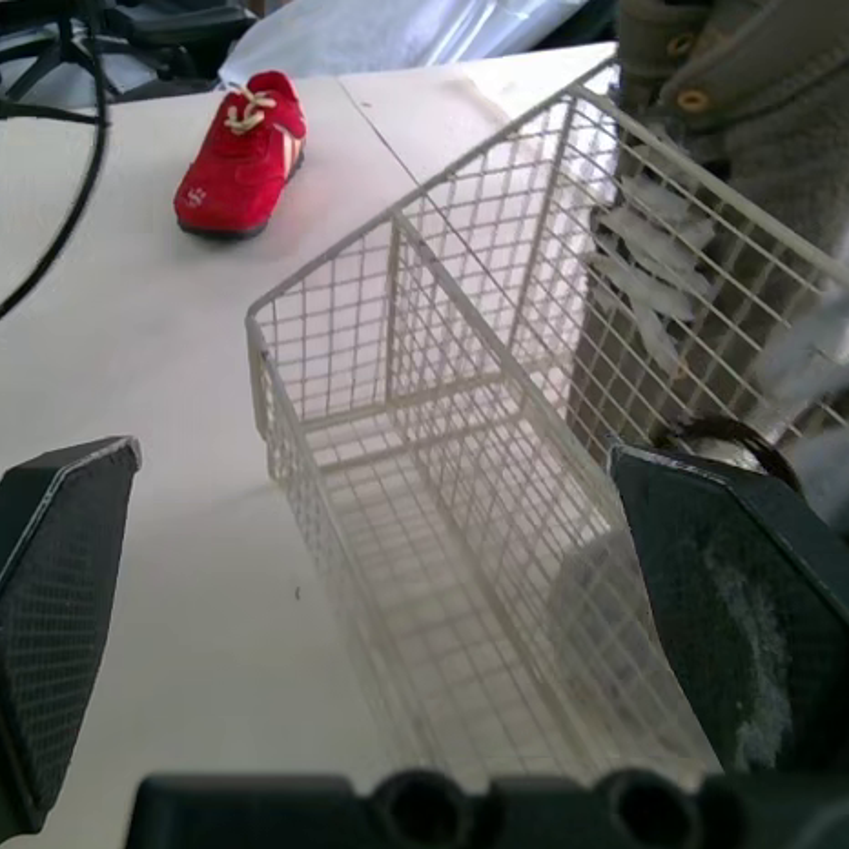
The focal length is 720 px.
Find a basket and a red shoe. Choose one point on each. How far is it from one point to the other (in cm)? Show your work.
Basket: at (390, 387), depth ≈ 35.3 cm
Red shoe: at (241, 172), depth ≈ 50.0 cm
Difference across the image ≈ 18.4 cm
Depth difference = 50.0 - 35.3 = 14.7 cm
Distance = √(difference across the image² + depth difference²) = √(18.4² + 14.7²) = 23.6 cm
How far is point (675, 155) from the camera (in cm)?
22.3
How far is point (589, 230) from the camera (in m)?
0.281
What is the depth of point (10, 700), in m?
0.062
